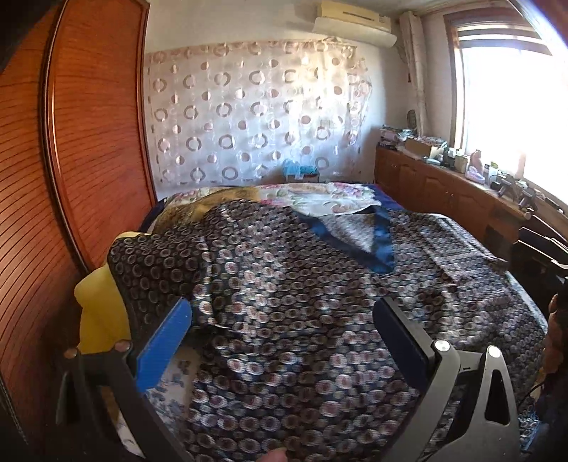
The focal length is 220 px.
(1) What's the range from the camera to the surface at (410, 99)?
[A] 9 feet
[B] 6 feet
Solution: B
(2) what depth is the surface at (160, 73) at
[A] 5 feet
[B] 2 feet
Solution: A
(3) What depth does the camera see the surface at (321, 63) at?
[A] 5 feet
[B] 11 feet
Solution: A
(4) How far back from the lens is the surface at (326, 144)?
[A] 20 feet
[B] 7 feet
[C] 36 feet
[D] 12 feet
Solution: B
(5) Camera-wise, the surface at (131, 183) or the surface at (106, 268), which is closer?
[A] the surface at (106, 268)
[B] the surface at (131, 183)
Solution: A
(6) Measure the straight-line distance from the surface at (410, 99) to the surface at (371, 373).
[A] 3 feet
[B] 9 feet
[C] 5 feet
Solution: B
